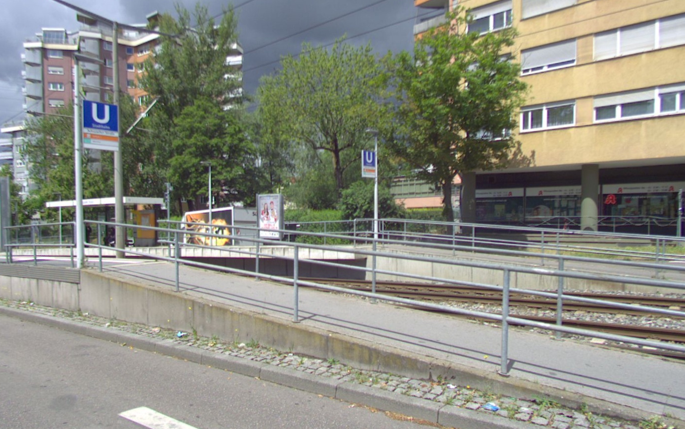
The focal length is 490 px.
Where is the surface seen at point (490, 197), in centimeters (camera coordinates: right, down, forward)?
(866, -94, 3056)

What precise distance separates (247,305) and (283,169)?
190ft

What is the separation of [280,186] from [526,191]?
41.4m

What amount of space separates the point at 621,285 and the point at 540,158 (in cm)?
1444

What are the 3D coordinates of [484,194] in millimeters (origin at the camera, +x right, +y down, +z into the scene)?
(8346, -1137, 30771)

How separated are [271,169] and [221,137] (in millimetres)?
13175

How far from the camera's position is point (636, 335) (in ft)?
25.0

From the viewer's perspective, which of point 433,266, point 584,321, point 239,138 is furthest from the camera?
point 239,138

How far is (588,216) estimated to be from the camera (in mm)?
25100

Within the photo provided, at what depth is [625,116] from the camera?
932 inches

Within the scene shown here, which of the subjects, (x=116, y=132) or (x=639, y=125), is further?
(x=639, y=125)

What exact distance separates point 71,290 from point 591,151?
22948 millimetres

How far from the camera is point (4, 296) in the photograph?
11122mm

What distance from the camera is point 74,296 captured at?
8.83 m

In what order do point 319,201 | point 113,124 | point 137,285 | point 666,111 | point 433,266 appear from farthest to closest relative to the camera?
point 319,201
point 666,111
point 433,266
point 113,124
point 137,285

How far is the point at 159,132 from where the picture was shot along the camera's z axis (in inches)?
2087

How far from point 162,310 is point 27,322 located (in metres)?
3.50

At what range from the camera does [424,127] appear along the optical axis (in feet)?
75.0

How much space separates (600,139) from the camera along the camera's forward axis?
79.0ft

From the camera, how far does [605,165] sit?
25985mm

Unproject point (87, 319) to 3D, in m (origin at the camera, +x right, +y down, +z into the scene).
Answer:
(-4.43, 1.77, 8.11)

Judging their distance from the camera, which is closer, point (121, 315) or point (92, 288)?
point (121, 315)

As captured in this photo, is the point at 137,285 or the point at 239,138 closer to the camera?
the point at 137,285
